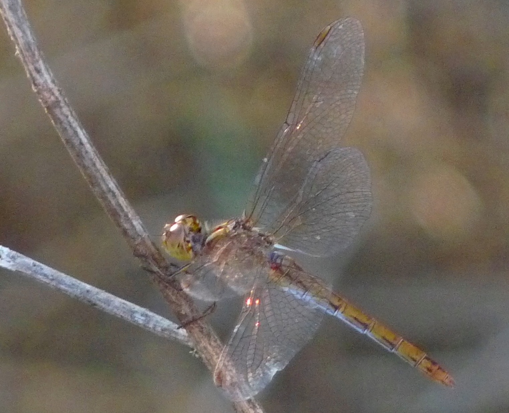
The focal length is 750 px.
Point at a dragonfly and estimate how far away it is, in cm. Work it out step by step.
Pixel: (293, 221)
Edge pixels: (250, 397), (347, 18)
Size in the image = √((347 − 250)² + (397 − 18)²) = 391 px
Physical size ≈ 4.7 cm
Depth = focal length × physical size ÷ size in the image = 750 × 4.7 ÷ 391 = 9.0 cm
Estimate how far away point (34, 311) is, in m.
0.12
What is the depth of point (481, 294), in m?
0.12
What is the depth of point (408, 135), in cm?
12.2
